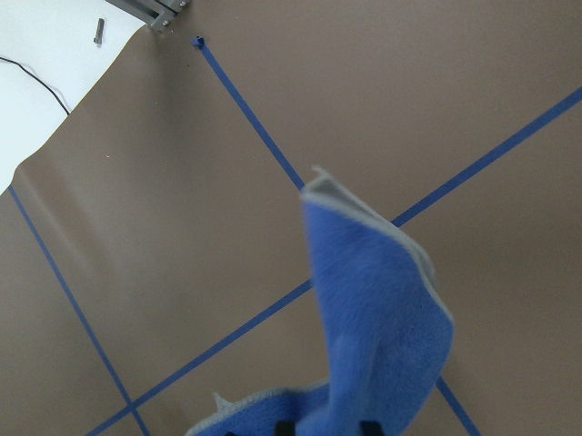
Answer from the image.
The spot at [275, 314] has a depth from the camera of 51.1 centimetres.
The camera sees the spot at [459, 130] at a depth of 42.3 centimetres.
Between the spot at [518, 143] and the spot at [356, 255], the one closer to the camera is the spot at [356, 255].
